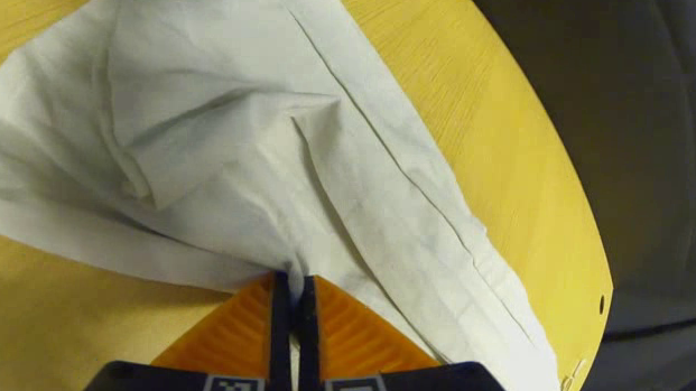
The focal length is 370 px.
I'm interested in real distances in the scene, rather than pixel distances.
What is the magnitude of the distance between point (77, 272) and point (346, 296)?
0.324ft

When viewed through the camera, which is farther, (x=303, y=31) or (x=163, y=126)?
(x=303, y=31)

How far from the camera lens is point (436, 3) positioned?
34.7 centimetres

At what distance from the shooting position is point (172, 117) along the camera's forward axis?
0.126 metres

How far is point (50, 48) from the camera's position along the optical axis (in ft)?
0.309

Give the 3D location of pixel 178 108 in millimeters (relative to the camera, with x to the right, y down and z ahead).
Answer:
(-68, -38, 129)

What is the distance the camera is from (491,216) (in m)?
0.284

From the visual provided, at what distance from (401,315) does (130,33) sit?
0.673 ft

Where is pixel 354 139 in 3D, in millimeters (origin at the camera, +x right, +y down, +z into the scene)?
(4, -33, 188)

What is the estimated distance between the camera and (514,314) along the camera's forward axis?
10.22 inches

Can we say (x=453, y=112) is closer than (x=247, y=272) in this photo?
No

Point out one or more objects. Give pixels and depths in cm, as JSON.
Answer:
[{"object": "trousers", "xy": [205, 130], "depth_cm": 13.3}]

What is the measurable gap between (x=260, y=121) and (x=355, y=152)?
2.20 inches

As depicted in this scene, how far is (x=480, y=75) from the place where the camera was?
35.3 cm

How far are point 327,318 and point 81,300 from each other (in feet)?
0.289

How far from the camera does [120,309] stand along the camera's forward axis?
10.9 centimetres

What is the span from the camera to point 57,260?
0.097m

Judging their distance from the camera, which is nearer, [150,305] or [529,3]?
[150,305]
